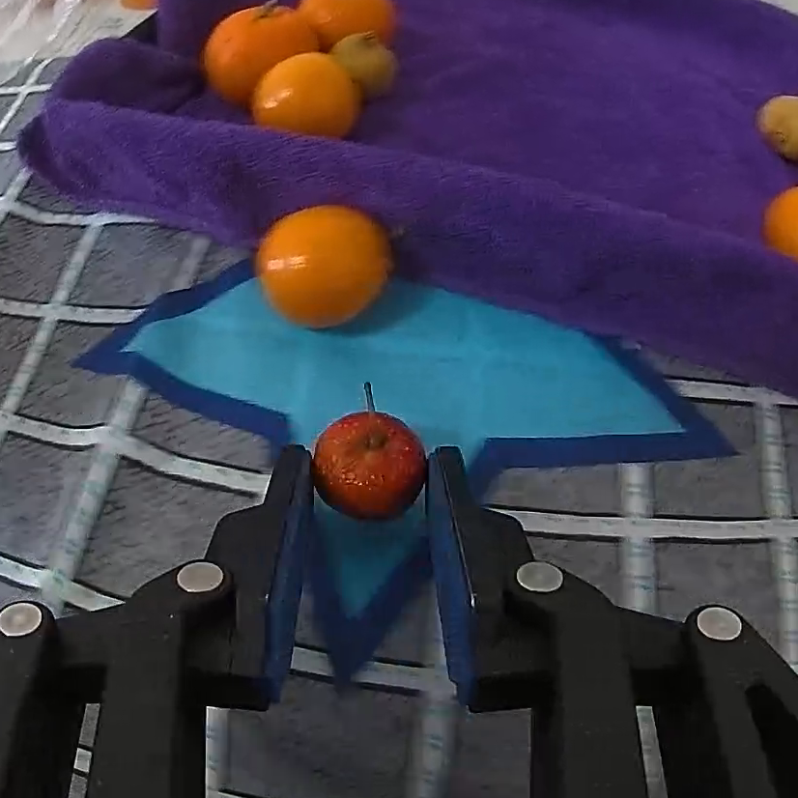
To be in the horizontal centre of the wrist-camera image, the purple towel @ 581,120 would need to be nudged to the left.
Since the purple towel @ 581,120 won't move, the small red apple must go to the right in the image to meet it.
the location of the loose orange @ 325,265 relative to the small red apple @ 368,465, in camera left/right, up/down, forward/back: 1.0 centimetres to the left, 4.0 centimetres up and 3.2 centimetres forward
